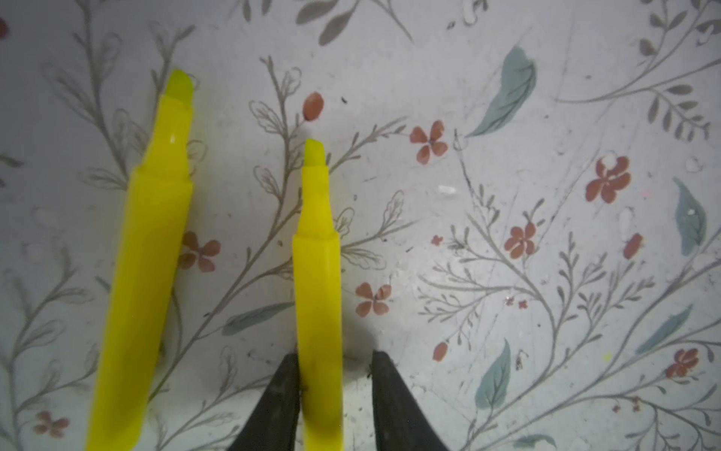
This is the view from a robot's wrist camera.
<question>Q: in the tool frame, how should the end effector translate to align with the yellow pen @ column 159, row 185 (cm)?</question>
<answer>5.0 centimetres to the left / 6.6 centimetres up</answer>
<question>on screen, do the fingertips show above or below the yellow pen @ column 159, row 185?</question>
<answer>below</answer>
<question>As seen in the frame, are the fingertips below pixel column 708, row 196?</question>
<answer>yes</answer>
